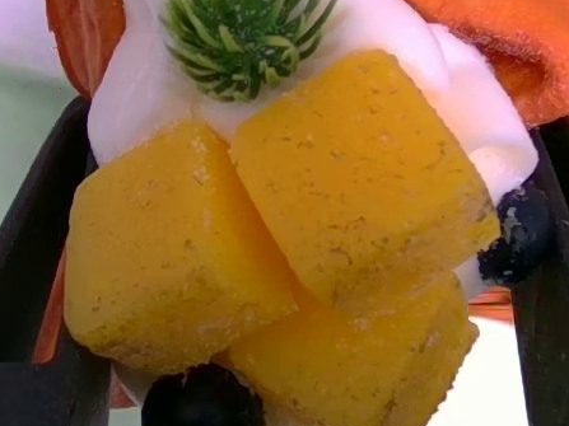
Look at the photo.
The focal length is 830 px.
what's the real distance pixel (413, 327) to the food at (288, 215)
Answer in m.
0.019 m.
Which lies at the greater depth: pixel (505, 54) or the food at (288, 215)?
Pixel (505, 54).
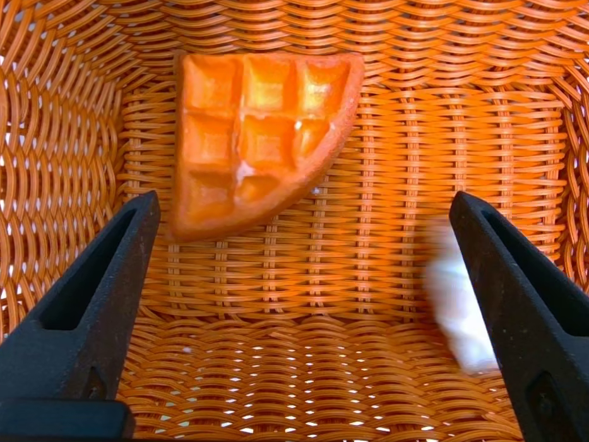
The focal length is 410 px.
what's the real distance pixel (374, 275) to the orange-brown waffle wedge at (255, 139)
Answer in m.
0.090 m.
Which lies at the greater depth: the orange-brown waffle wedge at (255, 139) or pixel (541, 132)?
Pixel (541, 132).
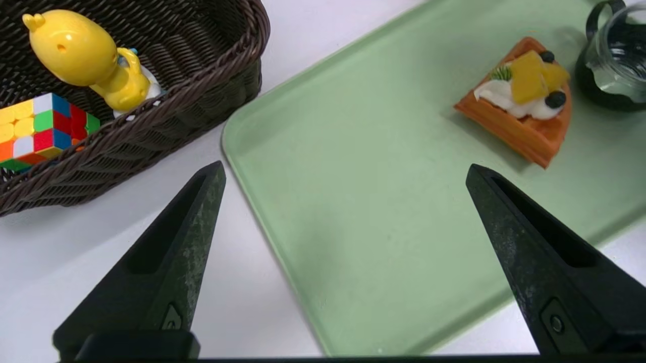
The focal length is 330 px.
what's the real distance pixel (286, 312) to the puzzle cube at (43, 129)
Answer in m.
0.262 m.
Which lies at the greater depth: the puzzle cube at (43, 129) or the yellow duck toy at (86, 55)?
The puzzle cube.
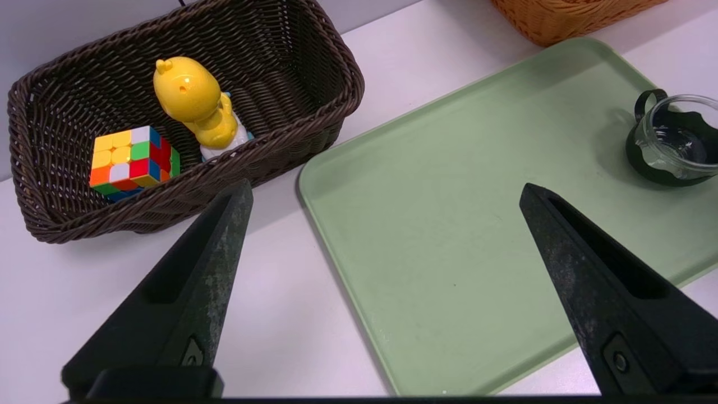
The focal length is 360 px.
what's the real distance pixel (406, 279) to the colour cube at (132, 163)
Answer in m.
0.273 m.
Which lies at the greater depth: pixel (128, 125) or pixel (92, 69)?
Pixel (128, 125).
